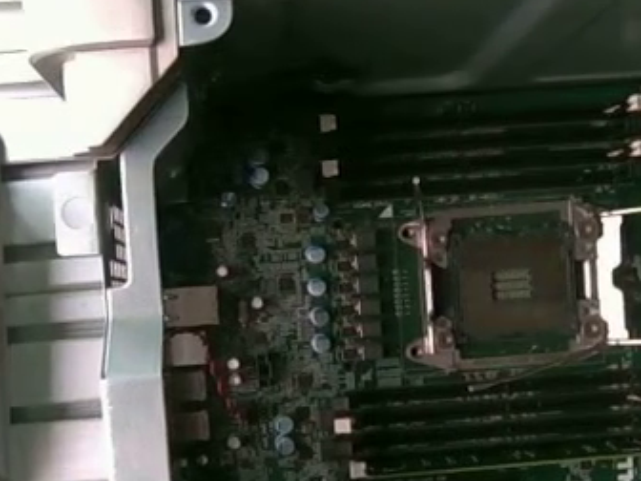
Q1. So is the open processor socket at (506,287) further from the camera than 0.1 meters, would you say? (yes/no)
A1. Yes.

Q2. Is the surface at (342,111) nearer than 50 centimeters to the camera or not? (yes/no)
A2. Yes.

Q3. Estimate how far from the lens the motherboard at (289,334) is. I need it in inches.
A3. 13.8

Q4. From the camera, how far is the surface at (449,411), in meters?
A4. 0.350

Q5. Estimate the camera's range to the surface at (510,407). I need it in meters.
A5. 0.353

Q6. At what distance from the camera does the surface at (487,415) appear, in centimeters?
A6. 35.1

